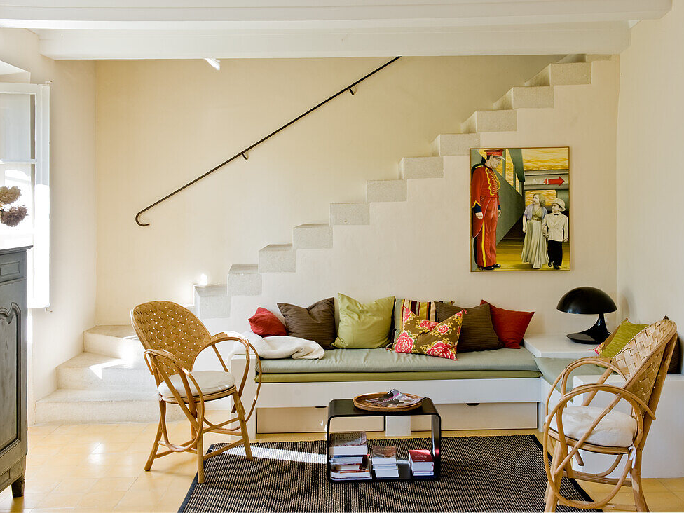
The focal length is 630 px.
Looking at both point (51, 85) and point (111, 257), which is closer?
point (51, 85)

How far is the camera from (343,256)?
530cm

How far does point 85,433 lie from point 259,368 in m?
1.39

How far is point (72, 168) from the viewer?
5.44 m

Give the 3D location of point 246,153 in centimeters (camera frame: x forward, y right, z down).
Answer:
(599, -90, -97)

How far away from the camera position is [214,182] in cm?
602

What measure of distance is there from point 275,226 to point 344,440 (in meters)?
2.60

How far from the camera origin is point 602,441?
10.3 feet

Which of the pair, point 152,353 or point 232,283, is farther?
point 232,283

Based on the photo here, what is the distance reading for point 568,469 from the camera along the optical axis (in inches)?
129

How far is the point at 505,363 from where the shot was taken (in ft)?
15.0

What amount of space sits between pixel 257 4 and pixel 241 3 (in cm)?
10

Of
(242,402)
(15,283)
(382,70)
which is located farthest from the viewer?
(382,70)

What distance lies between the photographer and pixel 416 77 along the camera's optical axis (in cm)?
598

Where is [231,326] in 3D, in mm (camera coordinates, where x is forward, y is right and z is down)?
(5298, -920, 581)

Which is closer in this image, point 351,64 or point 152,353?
point 152,353

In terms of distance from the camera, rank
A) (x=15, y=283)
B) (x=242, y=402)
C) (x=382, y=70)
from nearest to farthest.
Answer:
(x=15, y=283), (x=242, y=402), (x=382, y=70)

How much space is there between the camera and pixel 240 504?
348 centimetres

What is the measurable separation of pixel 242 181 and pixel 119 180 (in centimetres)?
116

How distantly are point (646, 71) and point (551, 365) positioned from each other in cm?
220

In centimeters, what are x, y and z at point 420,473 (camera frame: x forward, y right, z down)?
(372, 46, 128)

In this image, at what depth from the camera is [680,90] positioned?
12.9 ft

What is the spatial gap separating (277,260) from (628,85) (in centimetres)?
310
